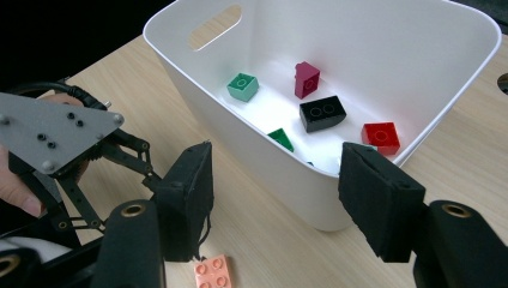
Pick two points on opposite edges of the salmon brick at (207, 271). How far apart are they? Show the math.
Physical size ~ 3.4 cm
Endpoints: (194, 271), (229, 271)
Apparent size = 229 - 194 = 35 px
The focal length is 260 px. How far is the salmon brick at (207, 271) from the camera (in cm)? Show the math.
Distance from the camera = focal length * physical size / apparent size = 260 * 3.4 / 35 = 25.3 cm
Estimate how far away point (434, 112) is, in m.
0.25
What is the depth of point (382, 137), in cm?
28.7
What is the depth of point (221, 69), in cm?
35.9
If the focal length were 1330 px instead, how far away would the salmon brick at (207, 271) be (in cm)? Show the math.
Distance from the camera = focal length * physical size / apparent size = 1330 * 3.4 / 35 = 129.2 cm
